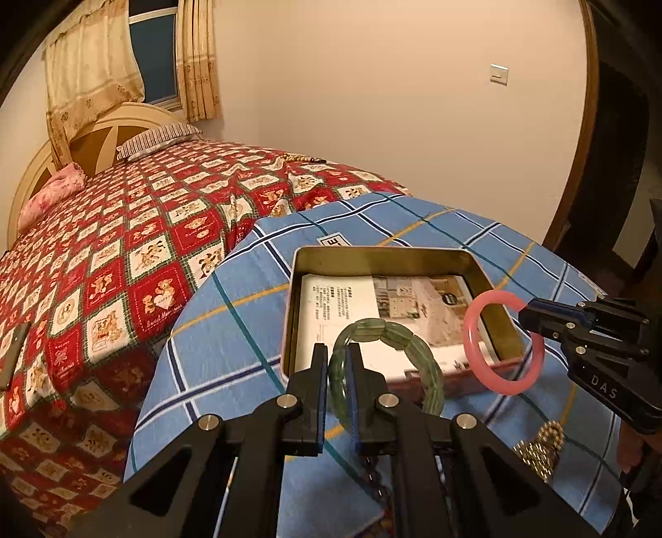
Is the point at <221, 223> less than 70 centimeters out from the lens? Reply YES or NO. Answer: YES
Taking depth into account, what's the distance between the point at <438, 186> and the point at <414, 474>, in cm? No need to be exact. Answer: About 143 centimeters, straight-line.
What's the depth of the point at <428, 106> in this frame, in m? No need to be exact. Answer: Roughly 1.00 meters.
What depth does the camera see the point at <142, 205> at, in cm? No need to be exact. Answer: That's 50 centimeters.
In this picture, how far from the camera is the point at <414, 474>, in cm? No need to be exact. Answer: It's 5 centimeters away.
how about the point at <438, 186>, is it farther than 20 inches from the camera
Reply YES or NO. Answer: YES
